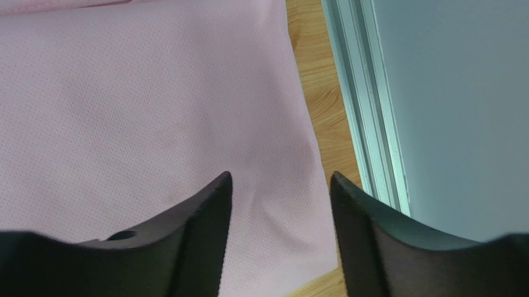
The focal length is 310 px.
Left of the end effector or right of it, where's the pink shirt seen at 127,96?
left
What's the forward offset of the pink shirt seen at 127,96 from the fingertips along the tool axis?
31 millimetres
